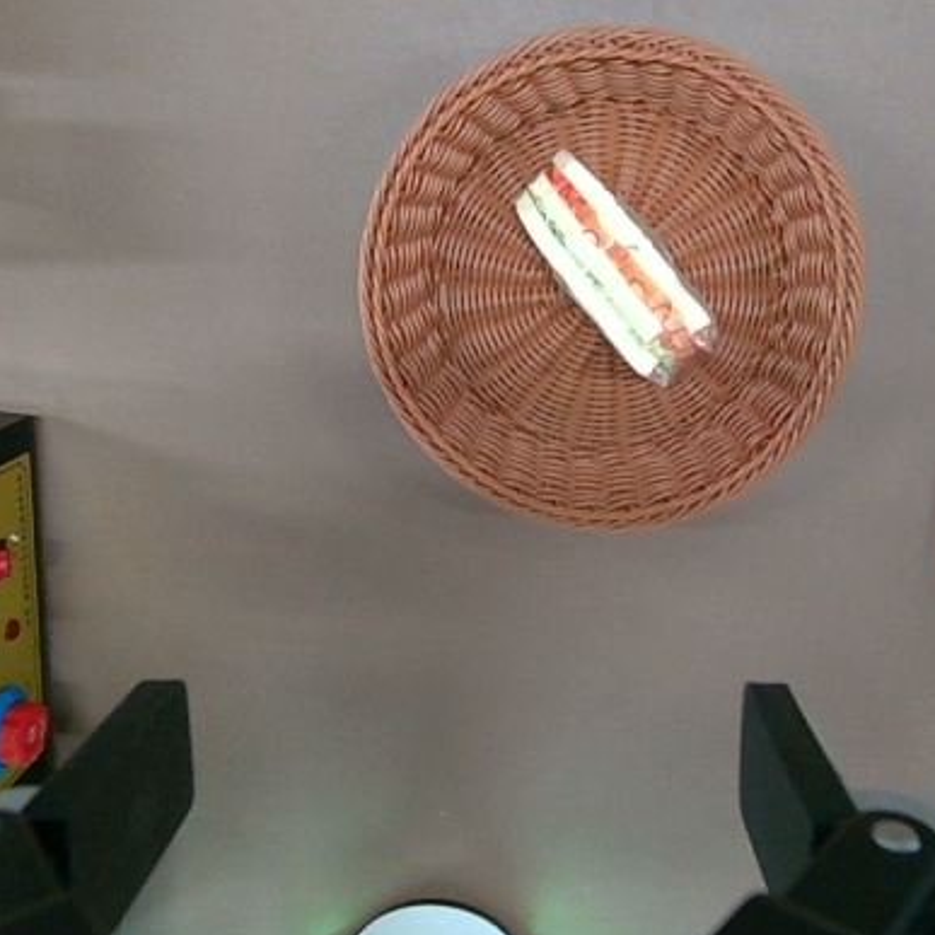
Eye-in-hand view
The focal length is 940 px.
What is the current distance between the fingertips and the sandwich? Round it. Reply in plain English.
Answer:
14in from the fingertips.
